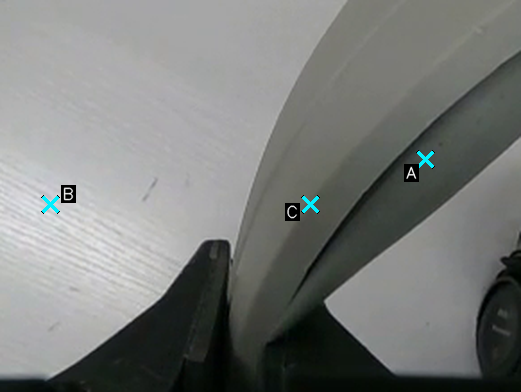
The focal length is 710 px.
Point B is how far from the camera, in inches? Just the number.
17.3
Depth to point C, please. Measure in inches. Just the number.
3.4
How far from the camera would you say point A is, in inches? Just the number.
3.5
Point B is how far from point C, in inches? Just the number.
14.9
